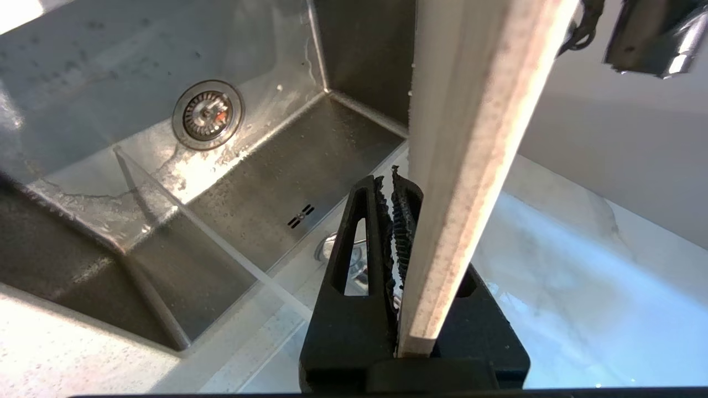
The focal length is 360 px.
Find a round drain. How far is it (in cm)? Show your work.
Pixel: (207, 109)
Opposite edges: (180, 141), (233, 88)
Size in pixels = sqrt((233 - 180)^2 + (141 - 88)^2) = 75 px
Physical size: about 11.6 cm
Depth = focal length * physical size / size in pixels = 360 * 11.6 / 75 = 55.7 cm
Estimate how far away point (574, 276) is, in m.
0.586
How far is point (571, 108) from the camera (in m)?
0.591
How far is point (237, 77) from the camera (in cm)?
55.2
